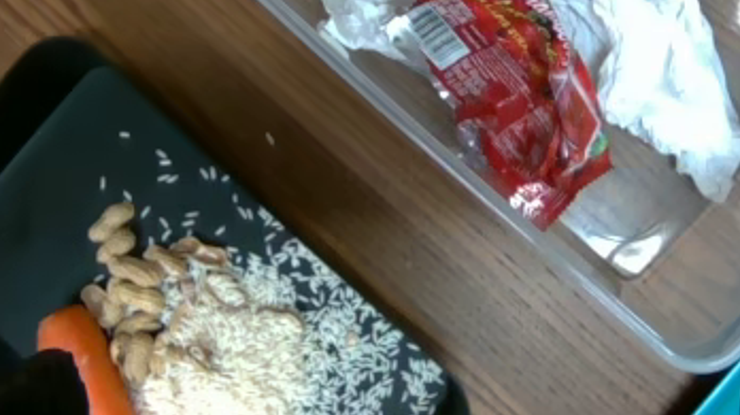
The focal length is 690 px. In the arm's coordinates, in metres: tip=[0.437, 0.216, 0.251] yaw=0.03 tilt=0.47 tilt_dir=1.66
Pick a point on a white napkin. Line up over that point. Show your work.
White napkin: at (636, 26)
Where the gripper would land: (427, 220)
Gap right in the image ≈ 0.095 m
Gap up in the image ≈ 0.093 m
Image right, in the arm's axes = (cos(yaw), sin(yaw)) = (cos(0.03), sin(0.03)) = (1.000, 0.030)
Image up, in the arm's axes = (-sin(yaw), cos(yaw)) = (-0.030, 1.000)
Move = gap right · image right + gap up · image up = 0.095 · (1.000, 0.030) + 0.093 · (-0.030, 1.000) = (0.092, 0.096) m
Goal = tip + move = (0.437, 0.216) + (0.092, 0.096) = (0.529, 0.312) m
Distance to move = √(0.092² + 0.096²) = 0.133 m
Lined up before the move (within 0.02 m)? 0.133 ≥ 0.02, so no
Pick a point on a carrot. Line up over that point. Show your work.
Carrot: at (69, 333)
Where the gripper would land: (427, 220)
Gap right in the image ≈ -0.172 m
Gap up in the image ≈ -0.055 m
Image right, in the arm's axes = (cos(yaw), sin(yaw)) = (cos(0.03), sin(0.03)) = (1.000, 0.030)
Image up, in the arm's axes = (-sin(yaw), cos(yaw)) = (-0.030, 1.000)
Move = gap right · image right + gap up · image up = -0.172 · (1.000, 0.030) + (-0.055) · (-0.030, 1.000) = (-0.170, -0.060) m
Goal = tip + move = (0.437, 0.216) + (-0.170, -0.060) = (0.267, 0.156) m
Distance to move = √((-0.170)² + (-0.060)²) = 0.180 m
Lined up before the move (within 0.02 m)? 0.180 ≥ 0.02, so no
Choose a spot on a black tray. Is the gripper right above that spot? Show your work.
Black tray: at (9, 194)
Where the gripper would land: (427, 220)
Gap right in the image ≈ -0.217 m
Gap up in the image ≈ 0.010 m
Image right, in the arm's axes = (cos(yaw), sin(yaw)) = (cos(0.03), sin(0.03)) = (1.000, 0.030)
Image up, in the arm's axes = (-sin(yaw), cos(yaw)) = (-0.030, 1.000)
Move = gap right · image right + gap up · image up = -0.217 · (1.000, 0.030) + 0.010 · (-0.030, 1.000) = (-0.217, 0.003) m
Goal = tip + move = (0.437, 0.216) + (-0.217, 0.003) = (0.220, 0.219) m
Distance to move = √((-0.217)² + 0.003²) = 0.217 m
Lined up (within 0.02 m)? 0.217 ≥ 0.02, so no
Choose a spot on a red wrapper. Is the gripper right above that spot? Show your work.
Red wrapper: at (481, 22)
Where the gripper would land: (427, 220)
Gap right in the image ≈ 0.023 m
Gap up in the image ≈ 0.090 m
Image right, in the arm's axes = (cos(yaw), sin(yaw)) = (cos(0.03), sin(0.03)) = (1.000, 0.030)
Image up, in the arm's axes = (-sin(yaw), cos(yaw)) = (-0.030, 1.000)
Move = gap right · image right + gap up · image up = 0.023 · (1.000, 0.030) + 0.090 · (-0.030, 1.000) = (0.020, 0.091) m
Goal = tip + move = (0.437, 0.216) + (0.020, 0.091) = (0.457, 0.307) m
Distance to move = √(0.020² + 0.091²) = 0.093 m
Lined up (within 0.02 m)? 0.093 ≥ 0.02, so no
